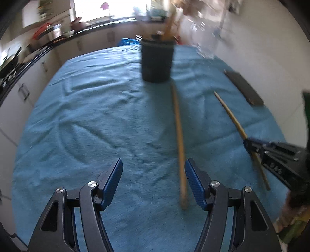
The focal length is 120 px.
The distance from the camera to the dark utensil holder at pixel (x=157, y=59) is 21 centimeters.
The distance from the camera to point (x=143, y=195) is 13 centimeters.
From where the picture was taken, point (x=255, y=151) is about 14 centimeters away.
Point (x=160, y=139) lies at roughly 18 centimeters from the camera.
Of point (x=98, y=141) and point (x=128, y=185), the one in front from the camera's view is point (x=128, y=185).
